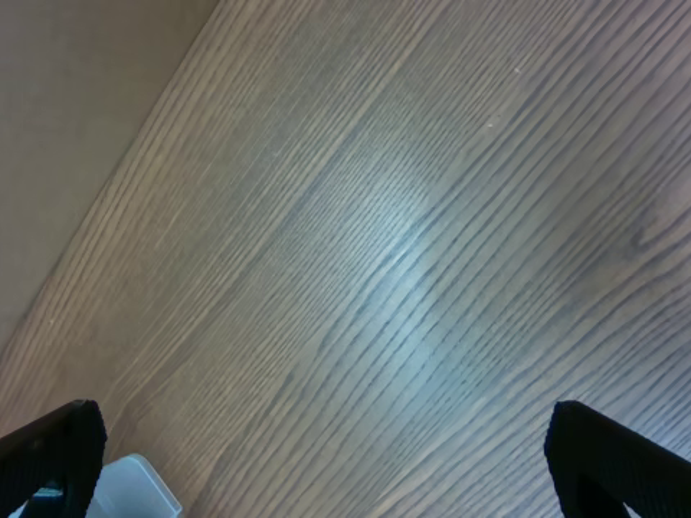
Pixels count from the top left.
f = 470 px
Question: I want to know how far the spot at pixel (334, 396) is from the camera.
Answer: Seen from the camera, the spot at pixel (334, 396) lies at a depth of 38.2 cm.

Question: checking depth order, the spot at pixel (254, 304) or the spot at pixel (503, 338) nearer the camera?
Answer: Comparing the spot at pixel (254, 304) and the spot at pixel (503, 338), the smaller distance from the camera belongs to the spot at pixel (503, 338).

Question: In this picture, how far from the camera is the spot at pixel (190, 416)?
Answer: The distance from the camera to the spot at pixel (190, 416) is 42.1 cm.

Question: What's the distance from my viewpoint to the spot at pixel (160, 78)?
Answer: Looking through the camera, the spot at pixel (160, 78) is about 40.4 cm away.

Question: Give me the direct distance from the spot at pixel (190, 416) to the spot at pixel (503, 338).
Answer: The Euclidean distance from the spot at pixel (190, 416) to the spot at pixel (503, 338) measures 28.1 cm.

